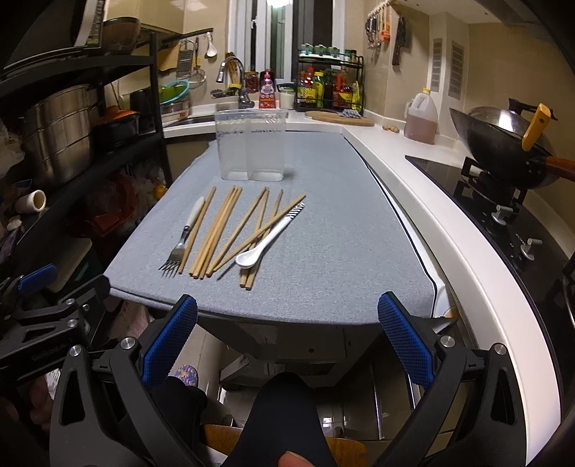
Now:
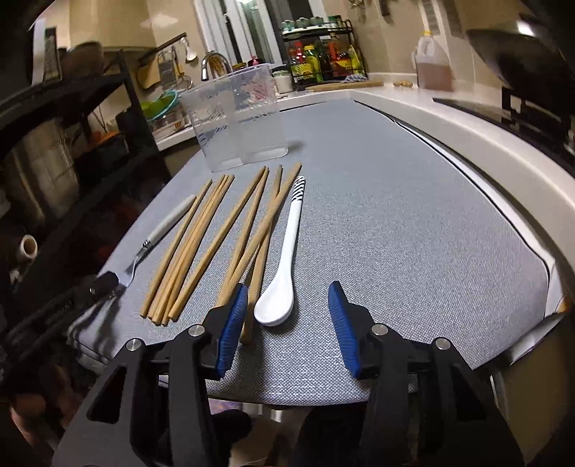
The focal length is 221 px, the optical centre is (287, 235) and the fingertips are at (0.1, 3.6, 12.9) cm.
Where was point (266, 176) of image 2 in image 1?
[267, 195]
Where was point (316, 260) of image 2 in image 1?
[294, 255]
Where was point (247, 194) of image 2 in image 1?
[254, 206]
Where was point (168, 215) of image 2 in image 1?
[193, 208]
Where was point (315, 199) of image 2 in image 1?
[299, 220]
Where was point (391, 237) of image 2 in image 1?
[338, 252]
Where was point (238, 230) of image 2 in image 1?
[248, 229]
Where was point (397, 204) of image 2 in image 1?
[348, 233]
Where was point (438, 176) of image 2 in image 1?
[382, 221]
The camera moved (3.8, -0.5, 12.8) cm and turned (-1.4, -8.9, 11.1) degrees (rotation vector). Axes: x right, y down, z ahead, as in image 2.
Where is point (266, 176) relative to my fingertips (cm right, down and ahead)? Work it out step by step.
Match in image 1: (267, 195)
Lens distortion: small
With the camera's turn undone = (267, 195) rotated by (1.4, 8.9, -11.1) degrees = (293, 191)
Parallax in x = 293 - 266 = 27 px
Pixels from centre = 293 - 287 = 6 px
Depth = (focal length * move right - pixels from centre * move ahead) / parallax = (221 * 3.8 - 6 * 12.8) / 27 = (839.8 - 76.8) / 27 = 763 / 27 = 28.3 cm
Right of the camera ≈ -2.8 cm
Down from the camera ≈ -7.8 cm
From the fingertips = (right, down, depth) - fingertips = (-2.8, -7.8, 28.3) - (0.1, 3.6, 12.9) = (-2.9, -11.4, 15.4) cm
Between the fingers? no
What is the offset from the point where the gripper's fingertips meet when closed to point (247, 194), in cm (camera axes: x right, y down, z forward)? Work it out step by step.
Match in image 1: (254, 206)
Lens distortion: small
With the camera's turn undone = (254, 206) rotated by (1.4, 8.9, -11.1) degrees = (283, 204)
Parallax in x = 283 - 247 = 36 px
Pixels from centre = 283 - 287 = -4 px
Depth = (focal length * move right - pixels from centre * move ahead) / parallax = (221 * 3.8 - (-4) * 12.8) / 36 = (839.8 - (-51.2)) / 36 = 891 / 36 = 24.8 cm
Right of the camera ≈ -4.5 cm
Down from the camera ≈ -4.8 cm
From the fingertips = (right, down, depth) - fingertips = (-4.5, -4.8, 24.8) - (0.1, 3.6, 12.9) = (-4.6, -8.4, 11.9) cm
Between the fingers? no
